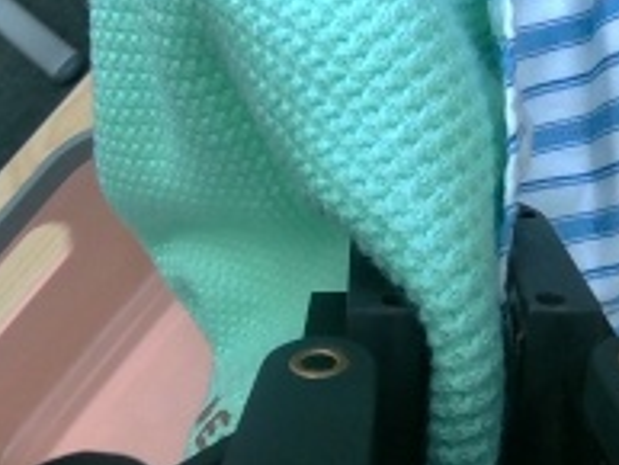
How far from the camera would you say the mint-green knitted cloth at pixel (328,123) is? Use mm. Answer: That's 89 mm.
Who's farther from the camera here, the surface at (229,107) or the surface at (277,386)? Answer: That would be the surface at (229,107).
